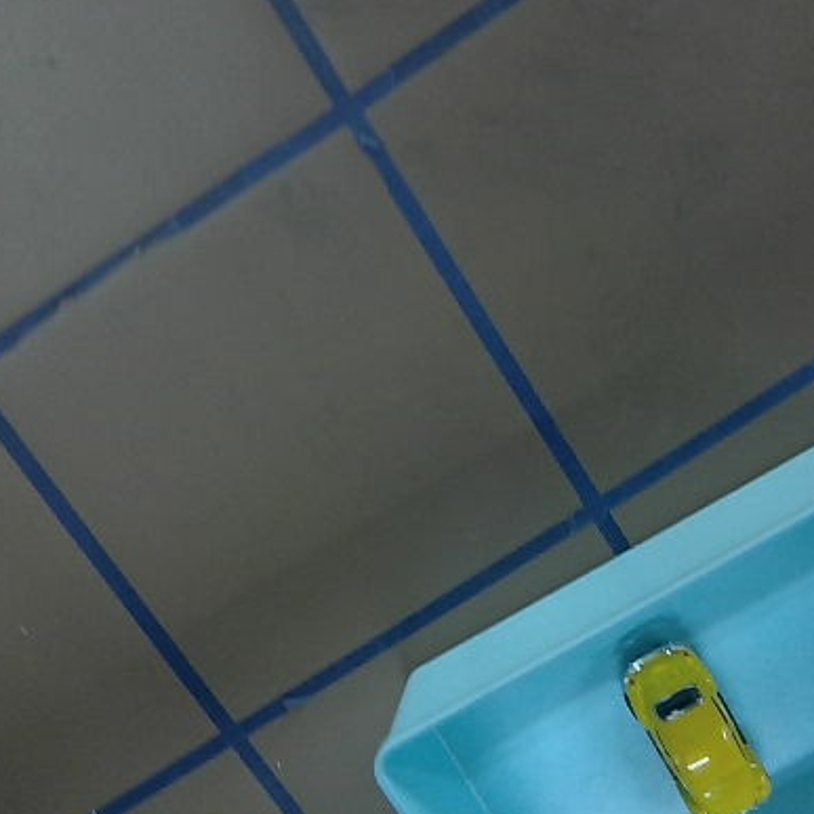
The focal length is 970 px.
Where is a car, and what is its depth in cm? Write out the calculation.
Pixel: (674, 699)
Opposite edges: (658, 754), (731, 713)
Size in pixels = sqrt((731 - 658)**2 + (754 - 713)**2) = 84 px
Actual size ~ 4.5 cm
Depth = focal length * actual size / size in pixels = 970 * 4.5 / 84 = 52.0 cm
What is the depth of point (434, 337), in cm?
50.6
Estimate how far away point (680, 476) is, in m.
0.524
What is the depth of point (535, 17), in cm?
47.5
